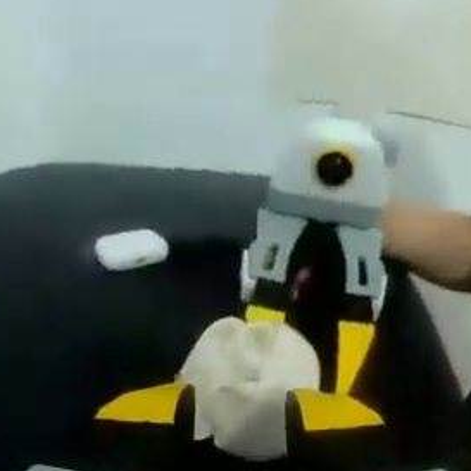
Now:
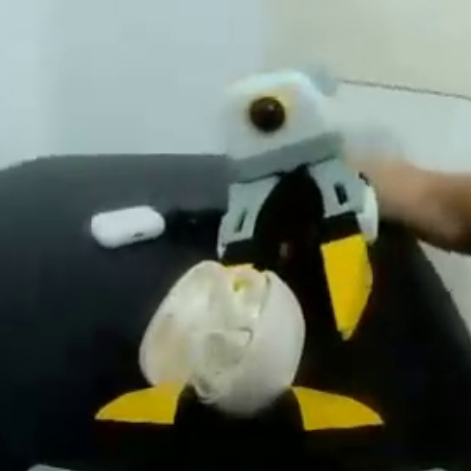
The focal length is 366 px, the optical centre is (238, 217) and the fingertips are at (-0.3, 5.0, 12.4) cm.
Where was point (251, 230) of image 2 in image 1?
[283, 272]
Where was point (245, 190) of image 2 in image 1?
[275, 223]
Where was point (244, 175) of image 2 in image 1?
[275, 205]
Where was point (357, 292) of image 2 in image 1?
[363, 356]
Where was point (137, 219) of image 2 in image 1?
[141, 243]
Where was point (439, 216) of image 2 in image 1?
[439, 259]
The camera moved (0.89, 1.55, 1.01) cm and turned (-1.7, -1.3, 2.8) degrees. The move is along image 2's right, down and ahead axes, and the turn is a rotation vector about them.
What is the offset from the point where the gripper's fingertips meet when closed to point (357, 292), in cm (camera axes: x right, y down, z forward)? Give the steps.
In image 1: (363, 356)
Lens distortion: too large to triangulate
Estimated depth ≈ 14.2 cm
Right of the camera ≈ 4.9 cm
Down from the camera ≈ 3.1 cm
Offset = (right, down, depth) − fingertips = (4.9, 3.1, 14.2) − (-0.3, 5.0, 12.4) = (5.2, -1.9, 1.8) cm
Between the fingers? no
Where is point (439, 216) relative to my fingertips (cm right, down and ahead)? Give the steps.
In image 1: (439, 259)
Lens distortion: too large to triangulate
Estimated depth ≈ 29.4 cm
Right of the camera ≈ 18.0 cm
Down from the camera ≈ -0.1 cm
Offset = (right, down, depth) − fingertips = (18.0, -0.1, 29.4) − (-0.3, 5.0, 12.4) = (18.3, -5.1, 17.0) cm
Between the fingers? no
